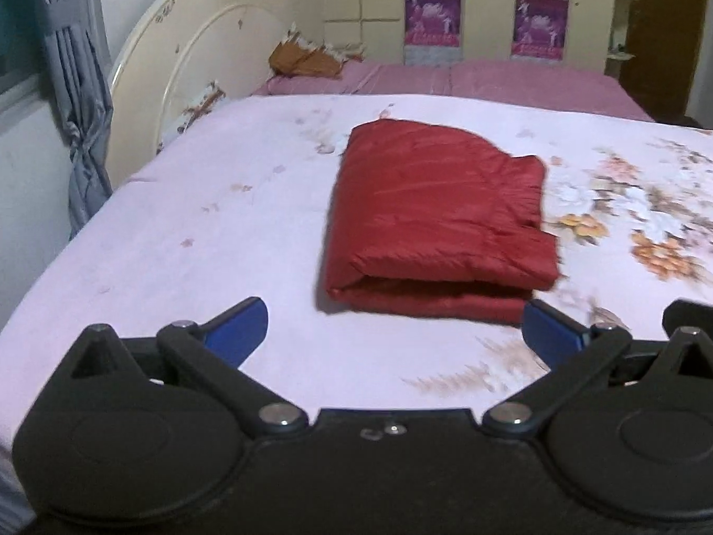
At which pixel can you see the cream headboard, and how far away, in centimeters?
Answer:
195,62, 112.9 cm
At which pixel can you see a pink floral bedspread, and how far away, in centimeters?
Answer:
195,251, 42.0 cm
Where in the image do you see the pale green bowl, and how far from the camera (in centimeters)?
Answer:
no pale green bowl in this image
At what distance from the camera does the darker pink bed located at 458,81 appear?
Answer:
approx. 178.9 cm
